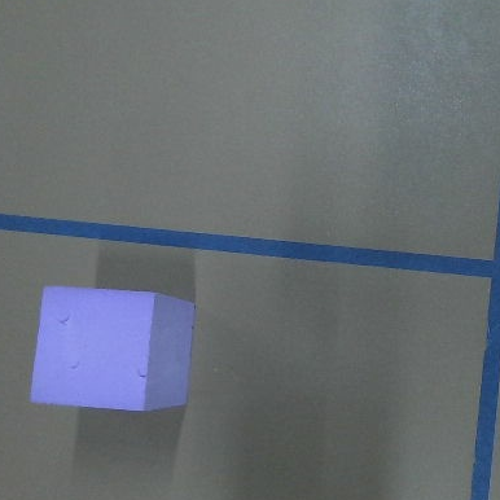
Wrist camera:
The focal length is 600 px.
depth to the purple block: 0.306 m
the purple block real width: 0.082 m
